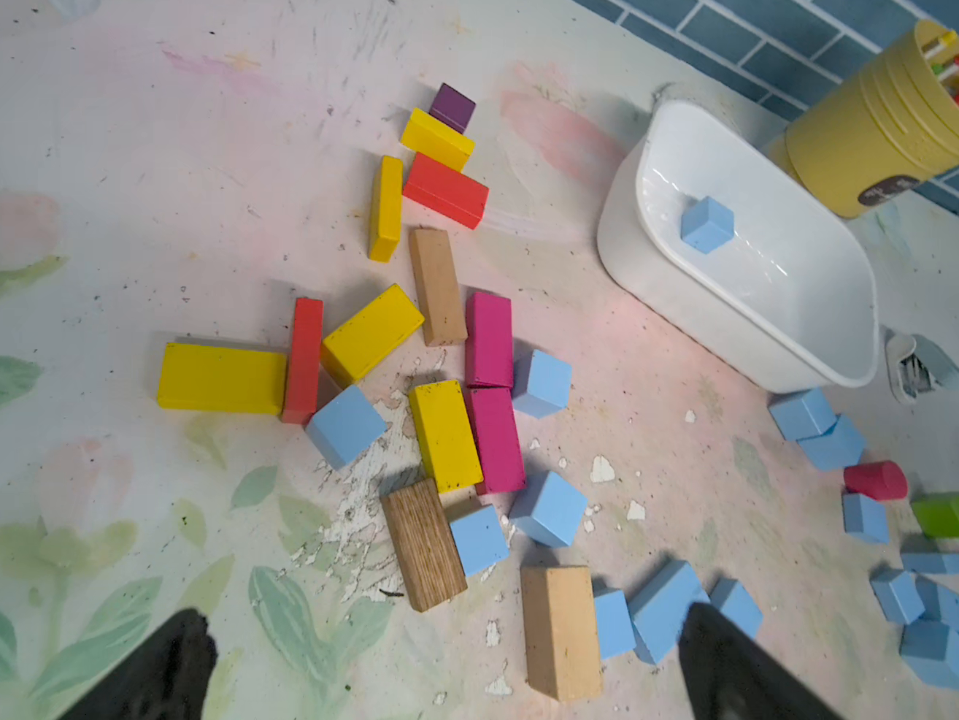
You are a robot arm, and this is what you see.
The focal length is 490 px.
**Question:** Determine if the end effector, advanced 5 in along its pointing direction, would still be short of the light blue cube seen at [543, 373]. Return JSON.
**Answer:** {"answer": true}

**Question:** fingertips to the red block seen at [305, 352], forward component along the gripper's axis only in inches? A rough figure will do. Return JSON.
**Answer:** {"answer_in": 6}

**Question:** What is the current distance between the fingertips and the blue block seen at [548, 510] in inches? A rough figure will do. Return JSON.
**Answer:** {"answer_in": 8}

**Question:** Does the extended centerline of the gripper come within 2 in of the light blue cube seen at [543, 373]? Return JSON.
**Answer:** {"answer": false}

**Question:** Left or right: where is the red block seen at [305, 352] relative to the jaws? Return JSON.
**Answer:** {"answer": "left"}

